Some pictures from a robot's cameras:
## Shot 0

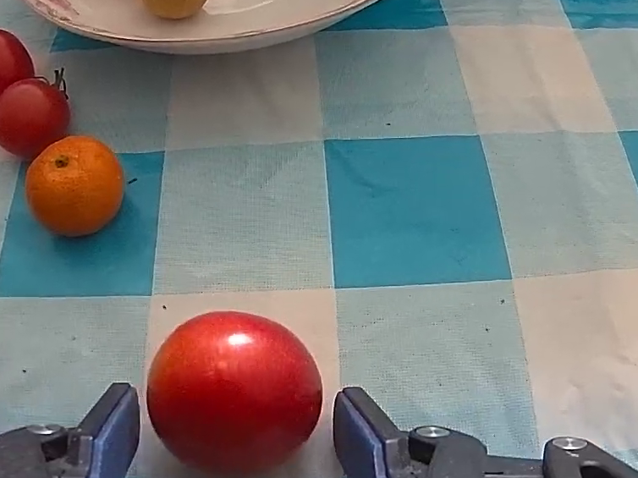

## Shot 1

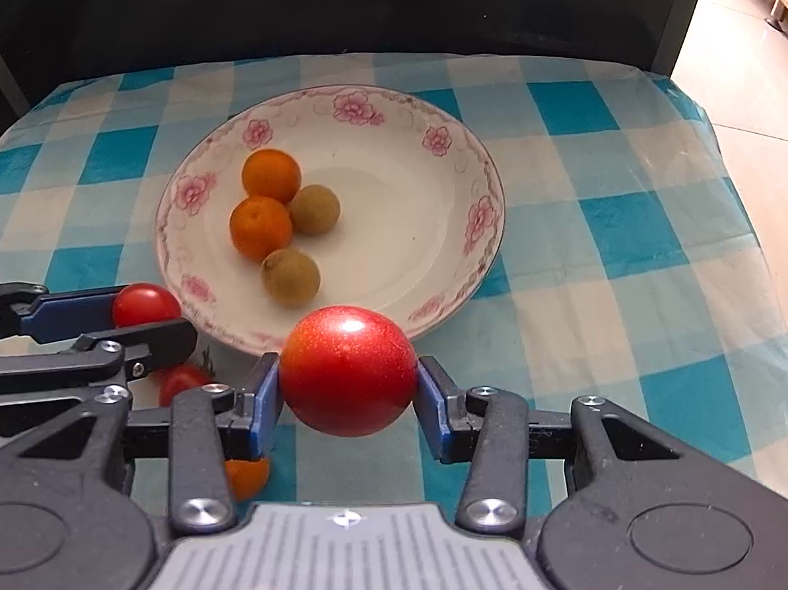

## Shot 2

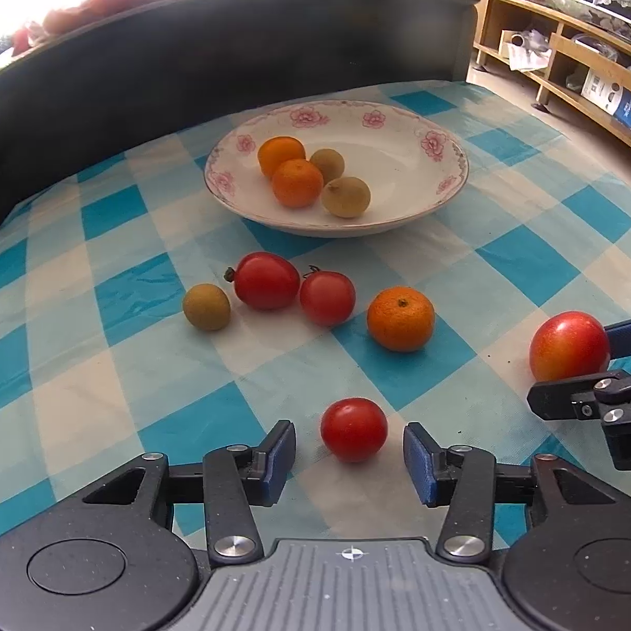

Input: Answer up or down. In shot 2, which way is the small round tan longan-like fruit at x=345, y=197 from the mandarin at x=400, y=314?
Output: up
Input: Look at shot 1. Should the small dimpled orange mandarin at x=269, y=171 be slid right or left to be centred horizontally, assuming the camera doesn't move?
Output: right
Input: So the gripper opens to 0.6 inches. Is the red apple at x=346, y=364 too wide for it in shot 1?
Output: Yes
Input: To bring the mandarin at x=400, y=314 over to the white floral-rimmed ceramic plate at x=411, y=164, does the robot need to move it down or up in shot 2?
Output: up
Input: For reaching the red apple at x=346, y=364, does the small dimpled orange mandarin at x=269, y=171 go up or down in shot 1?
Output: down
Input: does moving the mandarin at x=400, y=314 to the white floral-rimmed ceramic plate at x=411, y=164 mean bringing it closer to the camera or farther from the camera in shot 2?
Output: farther
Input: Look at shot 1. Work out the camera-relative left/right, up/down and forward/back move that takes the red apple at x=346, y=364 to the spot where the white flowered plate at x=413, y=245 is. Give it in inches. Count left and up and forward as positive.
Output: (-1.4, 1.3, 5.5)
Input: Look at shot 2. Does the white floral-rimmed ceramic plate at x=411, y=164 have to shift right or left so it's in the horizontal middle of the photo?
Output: left
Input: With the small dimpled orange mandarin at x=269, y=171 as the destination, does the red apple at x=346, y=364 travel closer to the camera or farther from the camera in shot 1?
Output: farther
